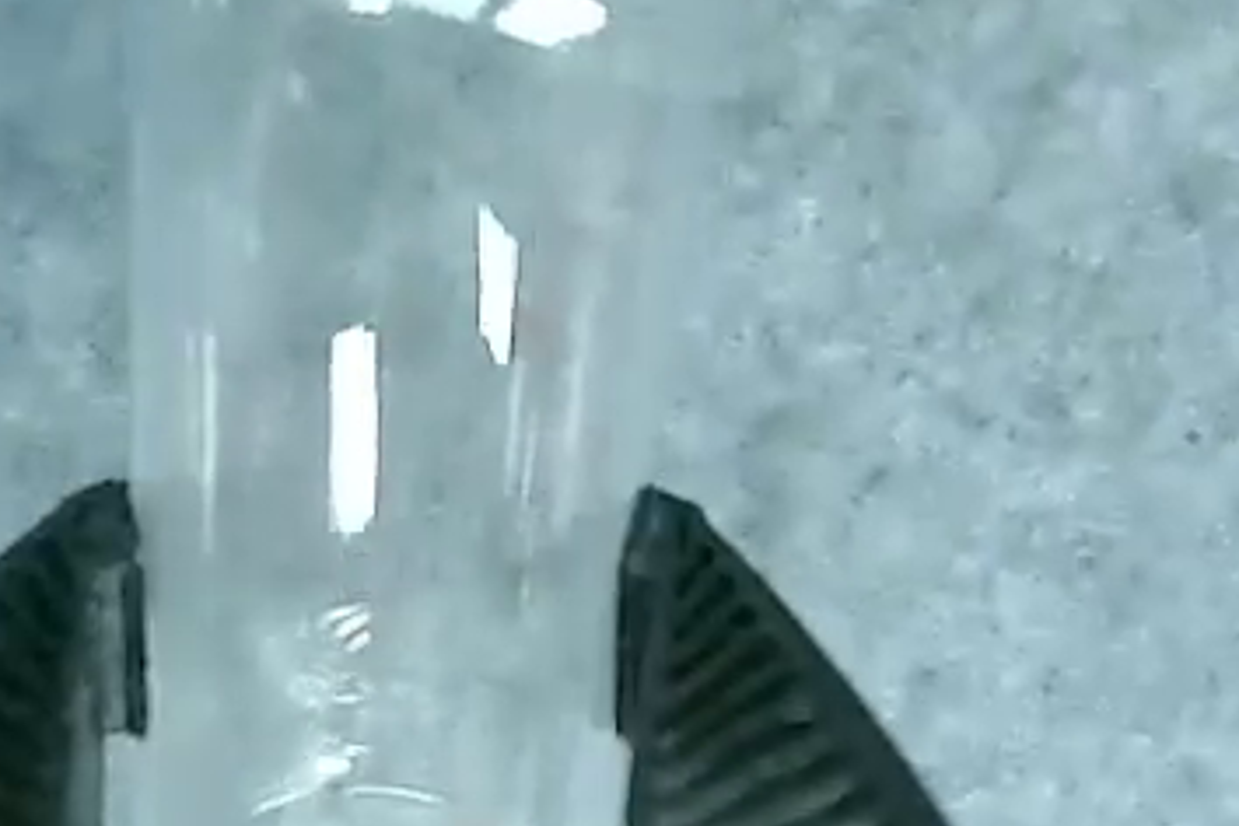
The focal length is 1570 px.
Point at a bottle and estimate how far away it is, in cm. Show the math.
Position in the image: (411, 131)
Opposite edges: (136, 302), (664, 316)
Size in pixels = sqrt((664 - 136)**2 + (316 - 302)**2) = 528 px
Actual size ~ 5.3 cm
Depth = focal length * actual size / size in pixels = 1570 * 5.3 / 528 = 15.8 cm
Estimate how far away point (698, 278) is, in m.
0.166
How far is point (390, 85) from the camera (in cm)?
14.5
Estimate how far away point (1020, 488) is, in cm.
17.7
